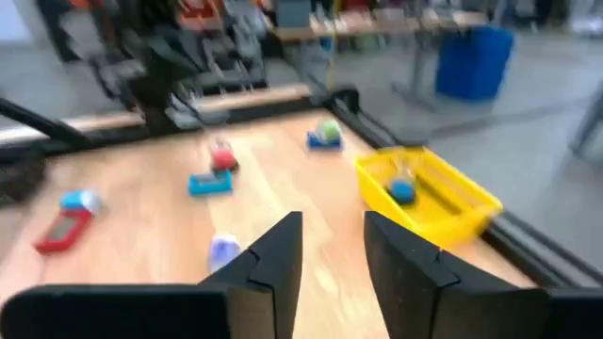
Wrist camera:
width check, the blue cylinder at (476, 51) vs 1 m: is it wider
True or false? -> false
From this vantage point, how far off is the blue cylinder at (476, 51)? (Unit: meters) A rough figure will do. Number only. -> 2.51
